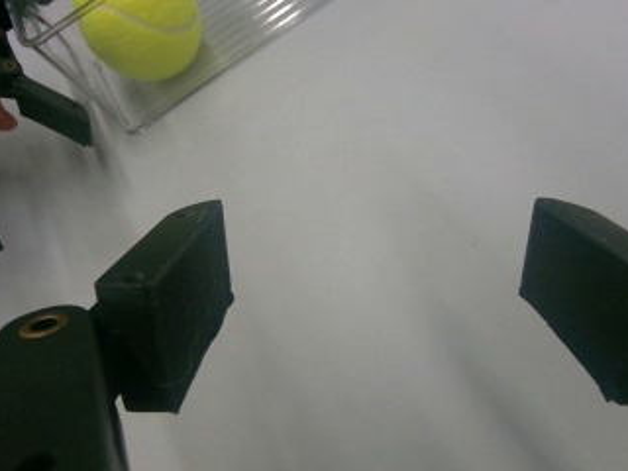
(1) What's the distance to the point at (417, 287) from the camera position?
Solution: 6.9 inches
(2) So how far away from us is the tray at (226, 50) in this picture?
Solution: 11.1 inches
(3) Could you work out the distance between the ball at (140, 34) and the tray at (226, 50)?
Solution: 2.3 inches
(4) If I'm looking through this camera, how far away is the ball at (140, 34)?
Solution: 9.4 inches
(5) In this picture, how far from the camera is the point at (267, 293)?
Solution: 7.7 inches
